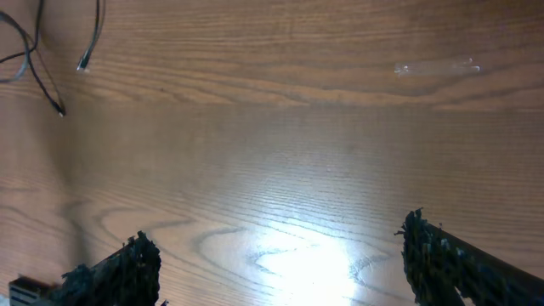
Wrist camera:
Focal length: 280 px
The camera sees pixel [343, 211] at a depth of 35 centimetres.
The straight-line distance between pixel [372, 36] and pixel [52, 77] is 55 centimetres.
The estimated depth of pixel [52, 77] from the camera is 50 centimetres.
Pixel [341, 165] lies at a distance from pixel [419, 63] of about 15 centimetres.
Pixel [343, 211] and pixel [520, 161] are 19 centimetres apart.
